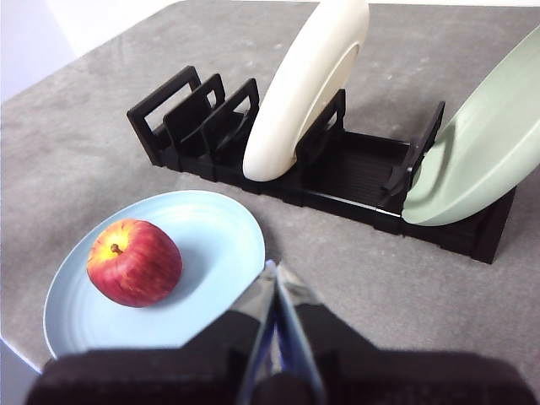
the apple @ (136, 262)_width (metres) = 0.076
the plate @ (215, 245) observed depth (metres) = 0.375
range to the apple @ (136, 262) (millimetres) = 300
